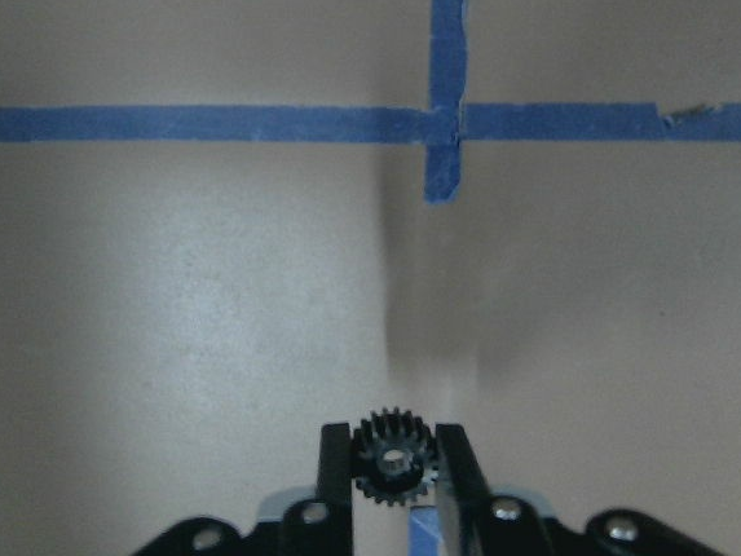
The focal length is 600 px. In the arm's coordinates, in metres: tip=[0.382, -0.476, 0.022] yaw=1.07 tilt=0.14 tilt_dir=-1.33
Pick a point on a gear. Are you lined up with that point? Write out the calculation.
Gear: pixel (392, 445)
Going straight down, the gripper lands at: (392, 462)
Offset right in the picture ≈ 0.001 m
Offset up in the picture ≈ 0.009 m
Picture right, in the arm's axes = (cos(yaw), sin(yaw)) = (cos(1.07), sin(1.07)) = (0.480, 0.877)
Picture up, in the arm's axes = (-sin(yaw), cos(yaw)) = (-0.877, 0.480)
Move = offset right · picture right + offset up · picture up = 0.001 · (0.480, 0.877) + 0.009 · (-0.877, 0.480) = (-0.007, 0.005) m
Goal = tip + move = (0.382, -0.476) + (-0.007, 0.005) = (0.375, -0.471) m
Length of the move = √((-0.007)² + 0.005²) = 0.009 m
Lined up (within 0.02 m)? 0.009 < 0.02, so yes
